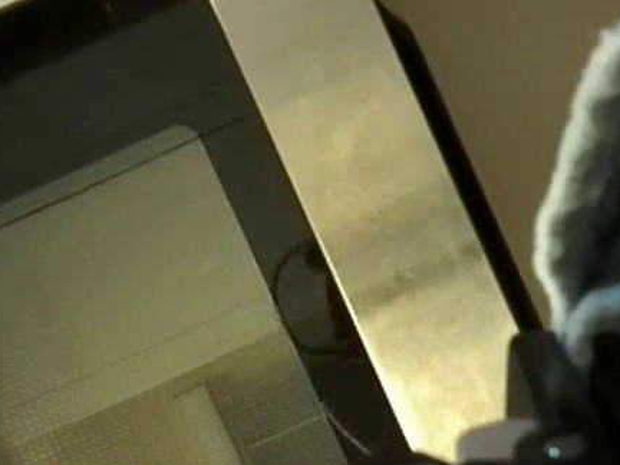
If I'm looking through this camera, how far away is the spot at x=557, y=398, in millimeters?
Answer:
144 mm
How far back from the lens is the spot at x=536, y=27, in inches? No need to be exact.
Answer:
30 in
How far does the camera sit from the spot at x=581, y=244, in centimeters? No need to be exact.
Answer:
15 cm
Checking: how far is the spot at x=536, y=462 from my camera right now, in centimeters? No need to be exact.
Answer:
12 cm
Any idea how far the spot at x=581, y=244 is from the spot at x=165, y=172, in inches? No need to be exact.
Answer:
11 in
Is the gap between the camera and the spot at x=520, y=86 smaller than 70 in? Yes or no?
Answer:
yes
